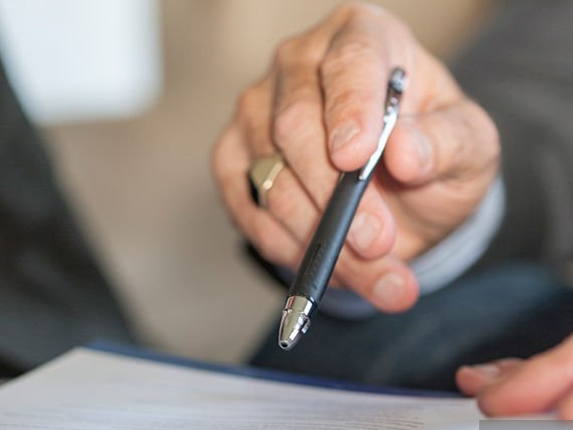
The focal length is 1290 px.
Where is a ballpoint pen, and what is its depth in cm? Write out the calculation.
Pixel: (334, 228)
Edges: (280, 346), (405, 74)
Size in pixels = √((405 - 280)² + (346 - 74)²) = 299 px
Physical size ≈ 11.3 cm
Distance from the camera = focal length · physical size / size in pixels = 1290 · 11.3 / 299 = 48.8 cm
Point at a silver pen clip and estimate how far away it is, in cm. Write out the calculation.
Pixel: (386, 119)
Edges: (367, 178), (403, 70)
Size in pixels = √((403 - 367)² + (178 - 70)²) = 114 px
Physical size ≈ 4.6 cm
Distance from the camera = focal length · physical size / size in pixels = 1290 · 4.6 / 114 = 52.1 cm
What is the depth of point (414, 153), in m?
0.513
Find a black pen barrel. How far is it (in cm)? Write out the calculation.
Pixel: (329, 238)
Edges: (304, 296), (358, 172)
Size in pixels = √((358 - 304)² + (296 - 172)²) = 135 px
Physical size ≈ 5.1 cm
Distance from the camera = focal length · physical size / size in pixels = 1290 · 5.1 / 135 = 48.7 cm
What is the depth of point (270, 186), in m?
0.545
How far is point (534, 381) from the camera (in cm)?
42.7
